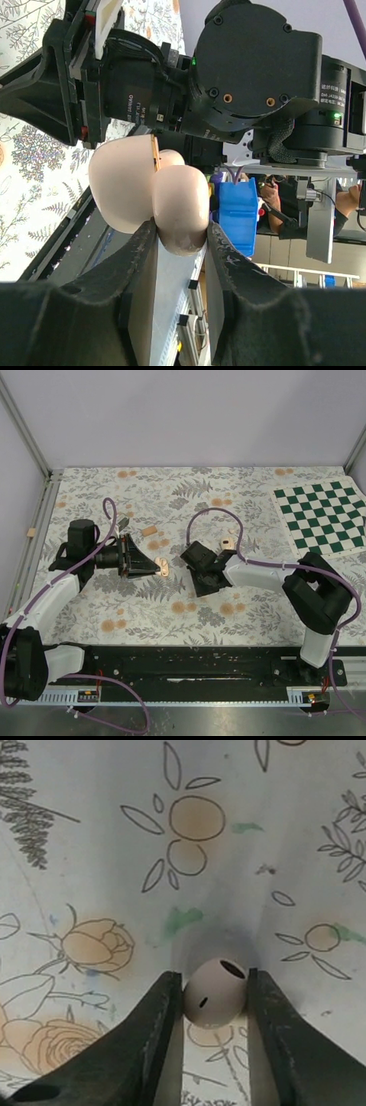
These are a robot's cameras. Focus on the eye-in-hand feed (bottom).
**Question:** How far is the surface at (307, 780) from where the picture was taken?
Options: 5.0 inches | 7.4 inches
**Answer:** 5.0 inches

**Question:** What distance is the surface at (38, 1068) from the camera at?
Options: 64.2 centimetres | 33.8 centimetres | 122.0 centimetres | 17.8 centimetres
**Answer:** 17.8 centimetres

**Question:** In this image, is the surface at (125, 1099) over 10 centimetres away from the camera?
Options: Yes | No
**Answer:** No

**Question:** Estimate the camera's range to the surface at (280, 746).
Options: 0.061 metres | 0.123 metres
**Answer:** 0.123 metres

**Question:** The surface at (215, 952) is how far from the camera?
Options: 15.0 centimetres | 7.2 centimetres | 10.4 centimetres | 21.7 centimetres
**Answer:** 15.0 centimetres

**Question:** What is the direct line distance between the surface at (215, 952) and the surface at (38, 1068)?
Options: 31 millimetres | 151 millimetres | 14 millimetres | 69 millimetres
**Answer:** 69 millimetres

